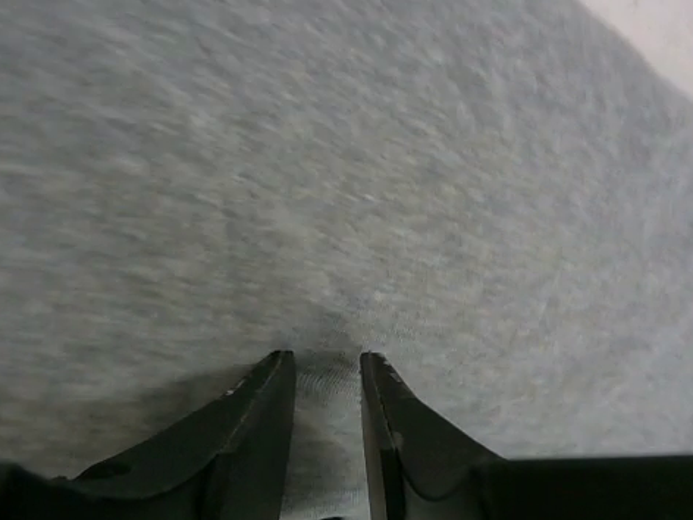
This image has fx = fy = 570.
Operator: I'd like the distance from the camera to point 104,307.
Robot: 5 inches or so.
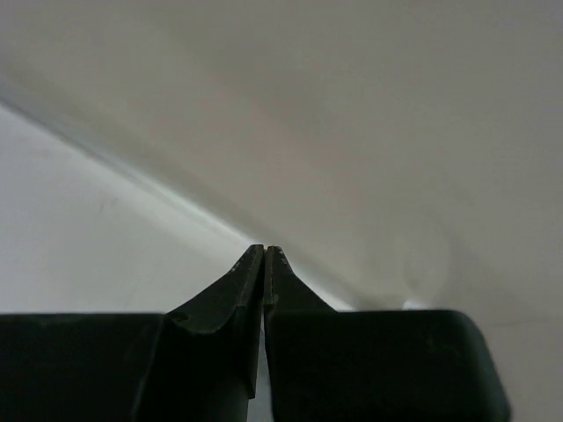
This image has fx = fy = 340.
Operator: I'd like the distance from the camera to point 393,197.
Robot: 19 inches or so.
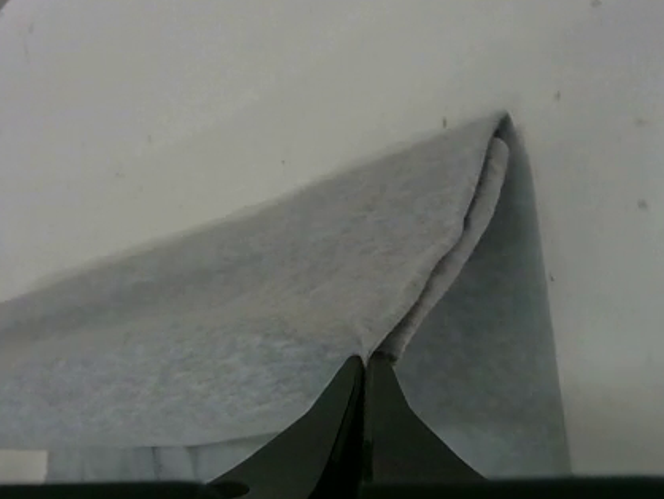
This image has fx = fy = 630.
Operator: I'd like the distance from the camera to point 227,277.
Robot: 13 inches or so.
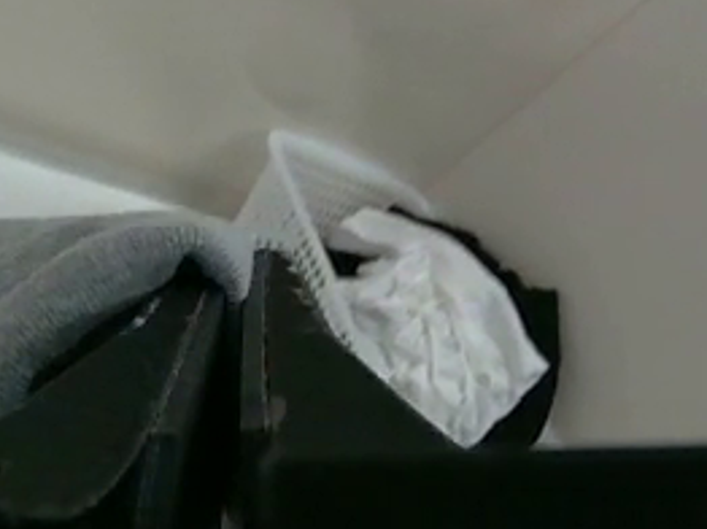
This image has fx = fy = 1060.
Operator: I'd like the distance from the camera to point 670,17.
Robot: 39 inches or so.
